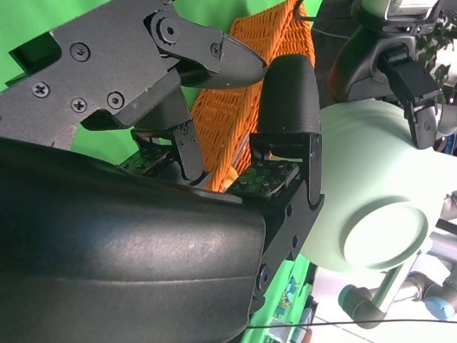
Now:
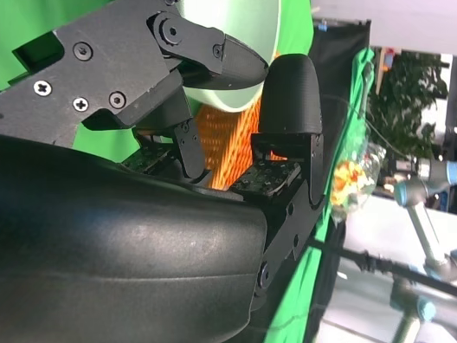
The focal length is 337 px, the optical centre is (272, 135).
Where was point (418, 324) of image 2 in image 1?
[413, 257]
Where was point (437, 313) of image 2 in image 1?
[433, 247]
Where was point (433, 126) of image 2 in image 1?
[447, 67]
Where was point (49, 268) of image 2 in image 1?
on the gripper
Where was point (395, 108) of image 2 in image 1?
hidden
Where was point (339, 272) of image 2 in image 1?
hidden
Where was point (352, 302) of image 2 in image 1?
hidden
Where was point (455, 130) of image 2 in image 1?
out of view
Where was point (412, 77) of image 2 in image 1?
hidden
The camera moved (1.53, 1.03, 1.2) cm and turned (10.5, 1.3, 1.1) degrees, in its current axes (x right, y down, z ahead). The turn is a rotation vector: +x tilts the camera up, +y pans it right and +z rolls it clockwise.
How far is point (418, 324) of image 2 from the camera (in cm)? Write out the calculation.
In image 1: (413, 257)
Lens distortion: small
Corrected for the turn = (413, 257) rotated by (-10.5, -1.3, -1.1) degrees = (419, 328)
Shift in y = 328 − 324 = 4 px, too small to triangulate
Depth by eye ≈ 124.3 cm
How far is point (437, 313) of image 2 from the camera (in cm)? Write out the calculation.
In image 1: (433, 247)
Lens distortion: small
Corrected for the turn = (433, 247) rotated by (-10.5, -1.3, -1.1) degrees = (439, 316)
Shift in y = 316 − 313 = 3 px, too small to triangulate
Depth by eye ≈ 145.0 cm
